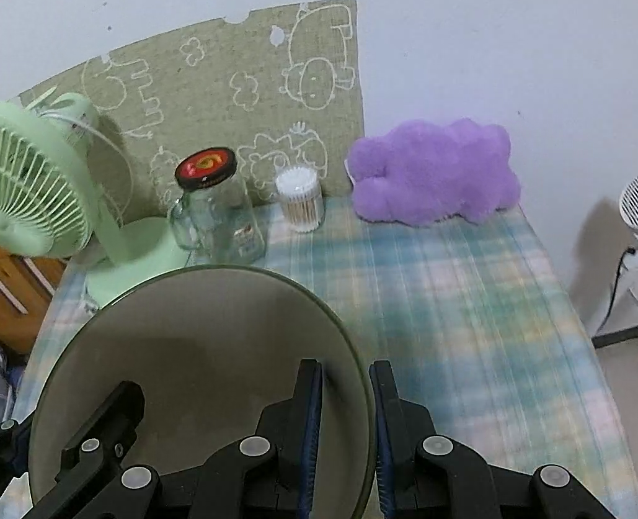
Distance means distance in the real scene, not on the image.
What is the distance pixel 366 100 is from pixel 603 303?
54.4 cm

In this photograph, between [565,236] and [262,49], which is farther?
[565,236]

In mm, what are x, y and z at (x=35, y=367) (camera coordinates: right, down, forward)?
(-399, 144, 410)

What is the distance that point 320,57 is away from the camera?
42.8cm

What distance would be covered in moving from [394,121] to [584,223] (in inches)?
17.88

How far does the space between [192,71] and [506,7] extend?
16.03 inches

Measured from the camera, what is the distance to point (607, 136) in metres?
0.48

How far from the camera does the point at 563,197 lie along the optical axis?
58.1cm

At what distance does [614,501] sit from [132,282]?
60.7 cm

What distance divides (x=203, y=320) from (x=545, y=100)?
1.795 feet

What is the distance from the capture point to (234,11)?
378 mm

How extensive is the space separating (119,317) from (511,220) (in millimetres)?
493

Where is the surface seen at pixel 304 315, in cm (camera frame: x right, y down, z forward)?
(-0.5, 1.8, 12.5)

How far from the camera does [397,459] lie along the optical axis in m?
0.07

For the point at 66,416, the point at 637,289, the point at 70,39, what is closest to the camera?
the point at 66,416

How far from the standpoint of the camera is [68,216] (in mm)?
319

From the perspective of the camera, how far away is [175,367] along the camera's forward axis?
153 millimetres

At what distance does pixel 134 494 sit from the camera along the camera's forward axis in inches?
2.39

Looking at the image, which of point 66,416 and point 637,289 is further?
point 637,289

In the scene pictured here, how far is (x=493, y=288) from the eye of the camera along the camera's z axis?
16.04 inches

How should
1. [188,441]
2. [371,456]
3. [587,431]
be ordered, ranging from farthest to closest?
[587,431] → [188,441] → [371,456]

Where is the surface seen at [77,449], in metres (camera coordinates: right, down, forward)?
(-0.086, 0.064, 0.102)

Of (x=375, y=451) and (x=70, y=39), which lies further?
(x=70, y=39)
